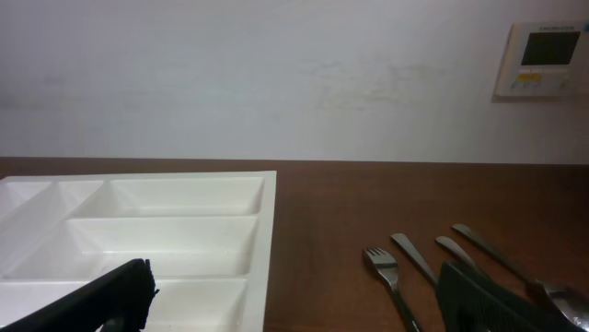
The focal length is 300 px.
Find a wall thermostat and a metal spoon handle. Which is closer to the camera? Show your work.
Wall thermostat: at (545, 67), depth ≈ 55.8 cm
Metal spoon handle: at (461, 229), depth ≈ 41.4 cm
Depths: 41.4 < 55.8
Closer to the camera: metal spoon handle
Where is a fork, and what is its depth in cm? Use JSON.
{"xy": [385, 264], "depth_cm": 35.1}
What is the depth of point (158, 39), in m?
0.570
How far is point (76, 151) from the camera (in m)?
0.664
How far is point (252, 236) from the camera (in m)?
0.361
